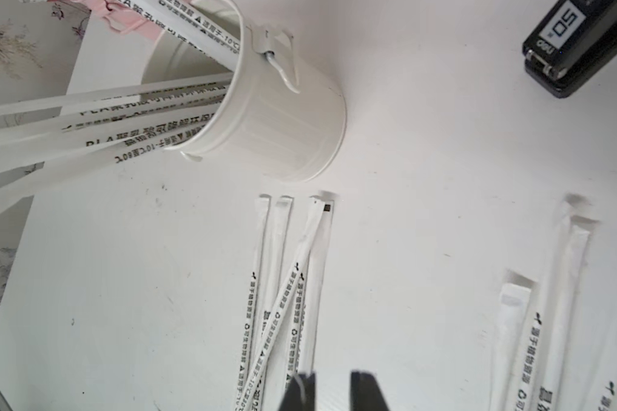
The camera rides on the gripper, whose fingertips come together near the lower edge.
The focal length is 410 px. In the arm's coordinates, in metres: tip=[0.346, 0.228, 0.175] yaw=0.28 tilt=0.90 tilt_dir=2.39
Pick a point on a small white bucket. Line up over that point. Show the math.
Small white bucket: pixel (272, 128)
Going straight down, the gripper lands at: (487, 332)
Gap right in the image ≈ -0.103 m
Gap up in the image ≈ 0.112 m
Image right, in the arm's axes = (cos(yaw), sin(yaw)) = (cos(0.28), sin(0.28)) = (0.961, 0.276)
Image up, in the arm's axes = (-sin(yaw), cos(yaw)) = (-0.276, 0.961)
Move = gap right · image right + gap up · image up = -0.103 · (0.961, 0.276) + 0.112 · (-0.276, 0.961) = (-0.130, 0.079) m
New position = tip + move = (0.346, 0.228) + (-0.130, 0.079) = (0.216, 0.307) m
Distance to move = √((-0.130)² + 0.079²) = 0.152 m
Lined up before moving (within 0.02 m)? 0.152 ≥ 0.02, so no
